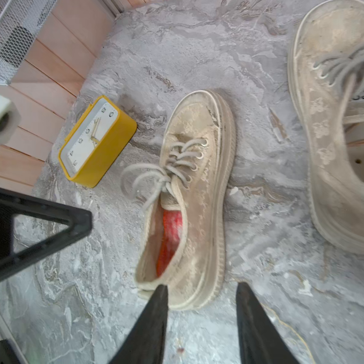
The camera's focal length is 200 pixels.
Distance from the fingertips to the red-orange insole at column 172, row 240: 122 millimeters.
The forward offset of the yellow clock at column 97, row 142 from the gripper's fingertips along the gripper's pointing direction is 291 millimeters.
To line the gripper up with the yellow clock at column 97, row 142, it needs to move 194 millimeters to the left.
